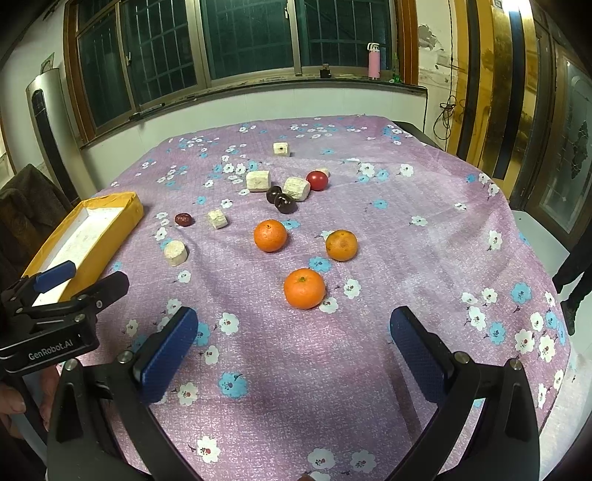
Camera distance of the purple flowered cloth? The depth is 13.2 cm.
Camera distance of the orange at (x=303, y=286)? The depth is 17.4 cm.
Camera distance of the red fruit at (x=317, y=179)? The depth is 30.1 cm.
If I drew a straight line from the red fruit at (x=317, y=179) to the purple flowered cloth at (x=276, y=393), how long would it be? Just about 25.8 cm.
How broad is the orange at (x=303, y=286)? That'd be about 3.2 cm.
